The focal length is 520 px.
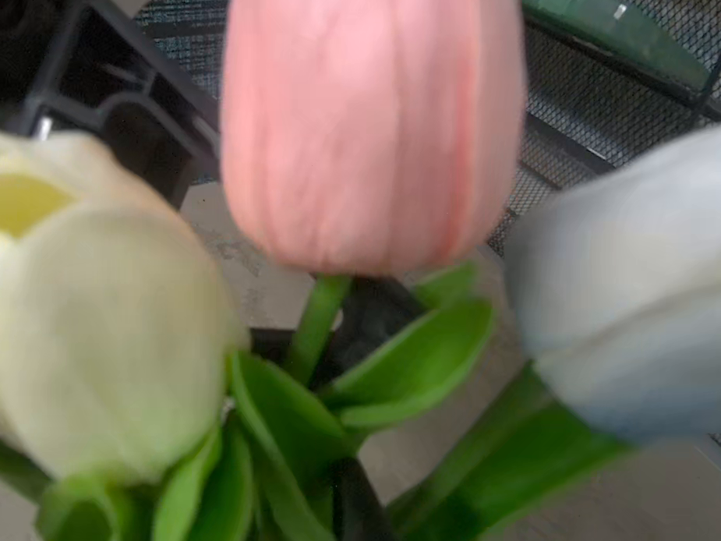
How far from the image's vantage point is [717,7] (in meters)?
0.388

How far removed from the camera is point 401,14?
0.056m

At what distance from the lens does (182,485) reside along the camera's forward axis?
7.2 cm

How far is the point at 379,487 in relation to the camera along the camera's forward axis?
37.7 centimetres

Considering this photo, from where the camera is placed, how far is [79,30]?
2.91 inches
